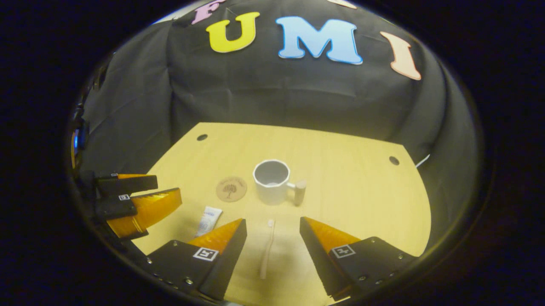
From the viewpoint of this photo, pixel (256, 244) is 23.5 cm away.
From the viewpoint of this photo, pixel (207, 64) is 54.0 cm away.
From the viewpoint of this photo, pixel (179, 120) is 89.1 cm away.
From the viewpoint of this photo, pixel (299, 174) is 38.9 cm away.
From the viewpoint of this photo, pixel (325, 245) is 7.8 cm away.
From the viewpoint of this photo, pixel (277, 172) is 31.9 cm away.
